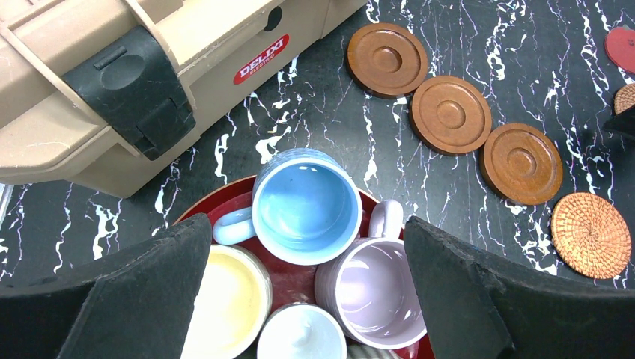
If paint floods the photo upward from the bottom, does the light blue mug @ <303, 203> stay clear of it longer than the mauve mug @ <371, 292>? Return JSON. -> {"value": "yes"}
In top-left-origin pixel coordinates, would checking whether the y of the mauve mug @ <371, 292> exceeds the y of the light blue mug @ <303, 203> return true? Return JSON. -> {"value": "yes"}
